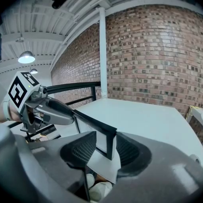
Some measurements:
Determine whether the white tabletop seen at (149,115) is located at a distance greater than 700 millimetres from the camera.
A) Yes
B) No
B) No
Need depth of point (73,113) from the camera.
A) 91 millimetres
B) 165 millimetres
B) 165 millimetres
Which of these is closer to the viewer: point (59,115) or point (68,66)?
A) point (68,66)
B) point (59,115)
B) point (59,115)
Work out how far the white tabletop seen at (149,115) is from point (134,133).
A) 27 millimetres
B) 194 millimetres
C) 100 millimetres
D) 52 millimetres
B) 194 millimetres
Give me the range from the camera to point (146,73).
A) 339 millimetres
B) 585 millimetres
B) 585 millimetres
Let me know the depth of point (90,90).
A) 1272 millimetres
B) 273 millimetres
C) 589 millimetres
A) 1272 millimetres
